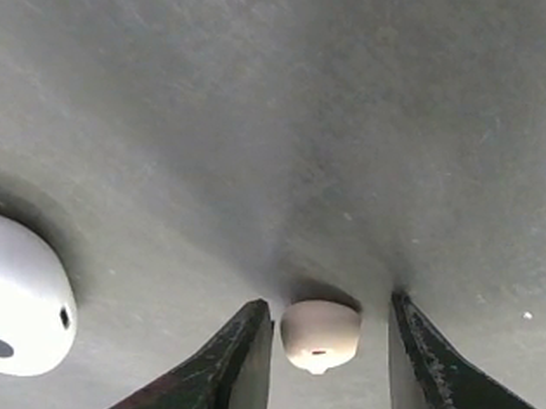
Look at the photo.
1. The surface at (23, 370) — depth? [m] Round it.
0.17 m, roughly.
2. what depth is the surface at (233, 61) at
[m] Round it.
I'd estimate 0.11 m.
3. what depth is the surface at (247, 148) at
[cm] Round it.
That's 12 cm.
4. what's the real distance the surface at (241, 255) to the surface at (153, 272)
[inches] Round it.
Somewhere around 1 in.
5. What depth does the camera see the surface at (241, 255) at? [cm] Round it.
About 15 cm from the camera.
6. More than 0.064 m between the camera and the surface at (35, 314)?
Yes.
